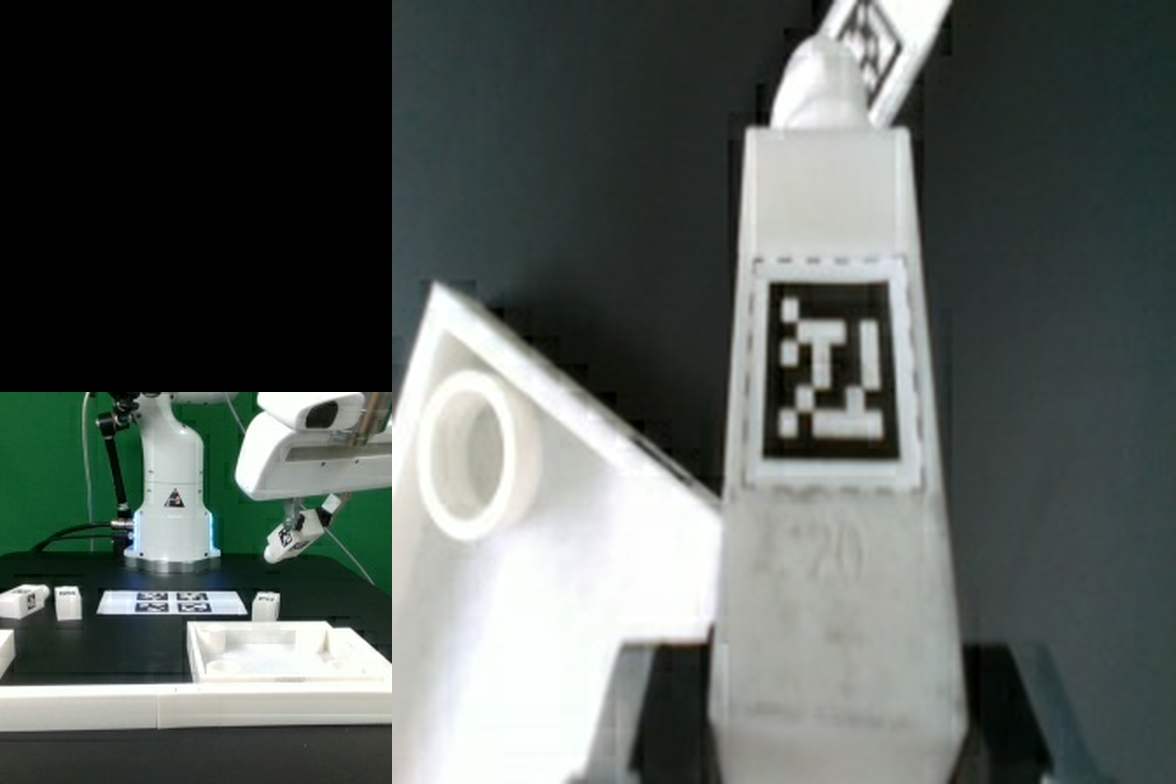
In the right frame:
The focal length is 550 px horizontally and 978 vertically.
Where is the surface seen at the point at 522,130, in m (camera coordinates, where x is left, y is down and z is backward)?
(0.106, -0.057, -0.222)

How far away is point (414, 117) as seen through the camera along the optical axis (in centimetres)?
22.0

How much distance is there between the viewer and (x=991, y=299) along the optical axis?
0.747 feet

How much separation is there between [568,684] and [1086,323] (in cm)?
22.3

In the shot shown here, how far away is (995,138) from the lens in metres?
0.230

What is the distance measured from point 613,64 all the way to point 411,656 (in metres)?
0.151

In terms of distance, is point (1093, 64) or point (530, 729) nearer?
point (530, 729)

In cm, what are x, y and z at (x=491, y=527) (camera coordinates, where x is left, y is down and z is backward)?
(10.7, 2.8, -19.9)

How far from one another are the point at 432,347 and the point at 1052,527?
0.242 m

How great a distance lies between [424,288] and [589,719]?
11.5 centimetres

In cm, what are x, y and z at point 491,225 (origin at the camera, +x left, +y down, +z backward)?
(11.8, -3.6, -22.0)

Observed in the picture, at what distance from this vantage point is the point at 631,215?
222 mm

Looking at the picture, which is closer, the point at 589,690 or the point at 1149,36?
the point at 589,690

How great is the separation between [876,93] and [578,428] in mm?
125

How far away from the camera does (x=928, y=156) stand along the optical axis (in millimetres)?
228

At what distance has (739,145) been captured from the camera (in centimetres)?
22.5

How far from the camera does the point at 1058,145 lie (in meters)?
0.231

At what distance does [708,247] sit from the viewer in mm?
223

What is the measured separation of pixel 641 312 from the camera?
0.221 metres

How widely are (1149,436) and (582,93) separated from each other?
245 millimetres
